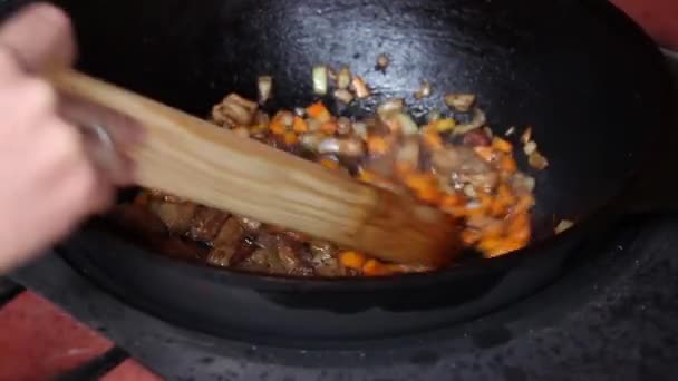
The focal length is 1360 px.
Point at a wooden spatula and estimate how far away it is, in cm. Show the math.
Location: (267, 181)
Edge pixels: (49, 77), (451, 254)
Apparent size = √((451 − 49)² + (254 − 77)²) = 439 px
Real size ≈ 23.0 cm
Distance = focal length × real size / apparent size = 1360 × 23.0 / 439 = 71.3 cm
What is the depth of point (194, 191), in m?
0.690
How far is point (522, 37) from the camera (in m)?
0.925
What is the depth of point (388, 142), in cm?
95.9
